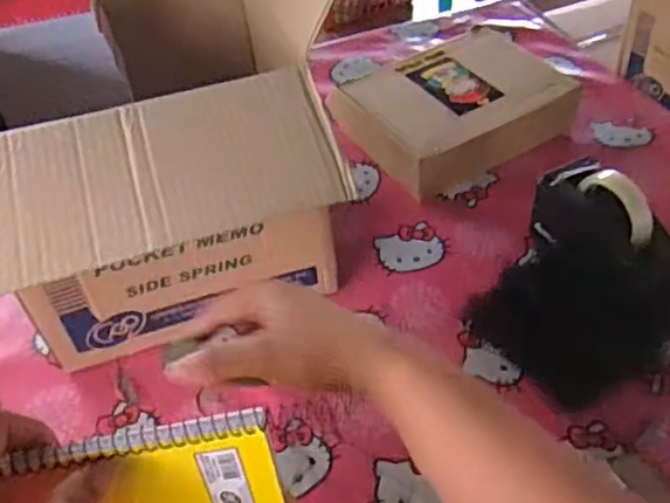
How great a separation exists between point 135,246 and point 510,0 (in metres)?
0.955

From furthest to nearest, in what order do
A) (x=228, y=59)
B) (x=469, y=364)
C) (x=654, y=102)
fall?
(x=654, y=102) → (x=228, y=59) → (x=469, y=364)

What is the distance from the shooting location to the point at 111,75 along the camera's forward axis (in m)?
0.714

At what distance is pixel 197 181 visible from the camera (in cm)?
51.1

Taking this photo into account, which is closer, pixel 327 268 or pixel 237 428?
pixel 237 428

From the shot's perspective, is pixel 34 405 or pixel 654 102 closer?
pixel 34 405

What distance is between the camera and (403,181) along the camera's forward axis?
875mm

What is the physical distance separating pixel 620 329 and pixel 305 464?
0.343 metres

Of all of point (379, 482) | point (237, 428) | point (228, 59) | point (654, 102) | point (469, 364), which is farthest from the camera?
point (654, 102)

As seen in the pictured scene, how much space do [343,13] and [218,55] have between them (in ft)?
3.520

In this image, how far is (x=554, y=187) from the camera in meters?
0.747

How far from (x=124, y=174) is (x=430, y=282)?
38.5cm

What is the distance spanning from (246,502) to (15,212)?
0.949 feet

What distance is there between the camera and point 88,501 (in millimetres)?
299

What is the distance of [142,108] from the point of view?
1.800 feet

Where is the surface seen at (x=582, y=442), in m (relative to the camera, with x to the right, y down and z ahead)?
(0.229, 0.177, 0.629)

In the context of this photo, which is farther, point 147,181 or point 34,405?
point 34,405

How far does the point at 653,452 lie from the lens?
1.994ft

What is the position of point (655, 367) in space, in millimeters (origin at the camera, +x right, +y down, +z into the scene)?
(313, 114, 663)

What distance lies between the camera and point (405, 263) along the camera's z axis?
0.805m

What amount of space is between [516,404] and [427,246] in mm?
227

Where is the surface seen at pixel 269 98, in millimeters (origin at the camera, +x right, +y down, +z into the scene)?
(-52, -121, 549)

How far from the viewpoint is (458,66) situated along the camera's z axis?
952mm
